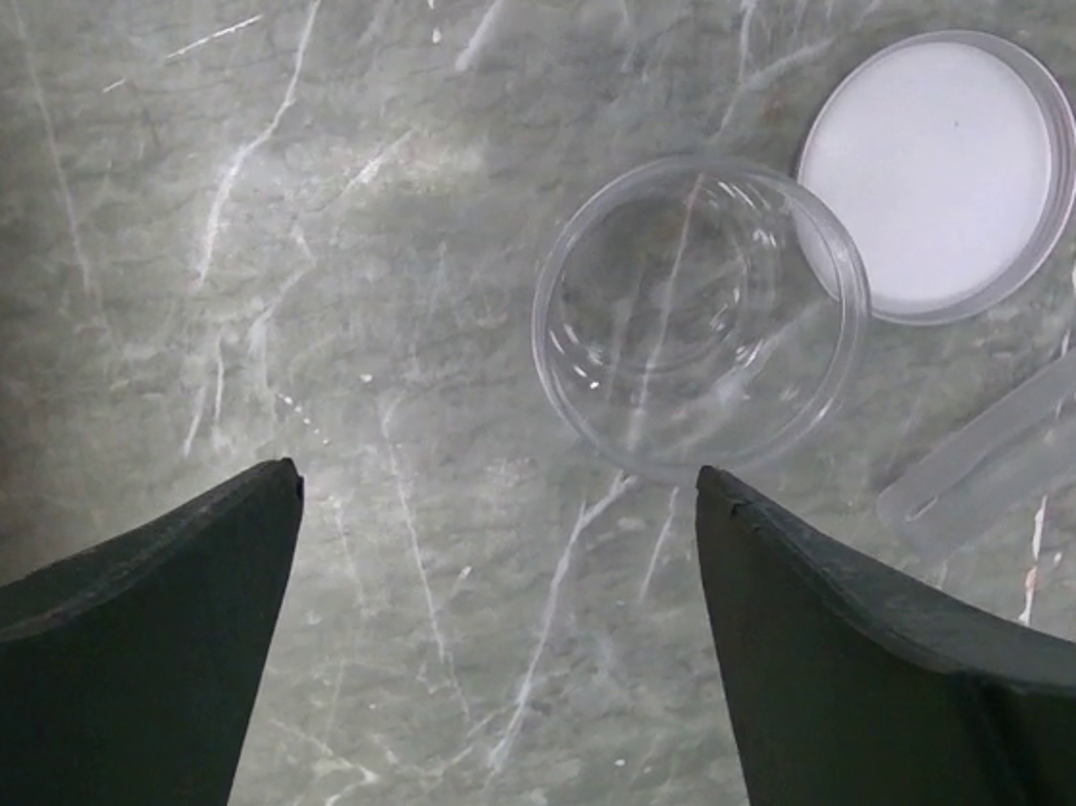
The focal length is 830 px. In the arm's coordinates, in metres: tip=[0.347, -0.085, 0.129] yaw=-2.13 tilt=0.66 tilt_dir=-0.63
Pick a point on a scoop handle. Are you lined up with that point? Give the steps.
Scoop handle: pixel (990, 468)
Going straight down, the gripper lands at: (488, 356)
Error right in the image ~ 0.172 m
Error up in the image ~ -0.039 m
Image right, in the arm's axes = (cos(yaw), sin(yaw)) = (cos(-2.13), sin(-2.13)) = (-0.531, -0.848)
Image up, in the arm's axes = (-sin(yaw), cos(yaw)) = (0.848, -0.531)
Move = error right * image right + error up * image up = 0.172 * (-0.531, -0.848) + (-0.039) * (0.848, -0.531) = (-0.124, -0.125) m
Goal = tip + move = (0.347, -0.085) + (-0.124, -0.125) = (0.223, -0.210) m
Length of the move = sqrt((-0.124)**2 + (-0.125)**2) = 0.176 m
Lined up (within 0.02 m)? 0.176 >= 0.02, so no
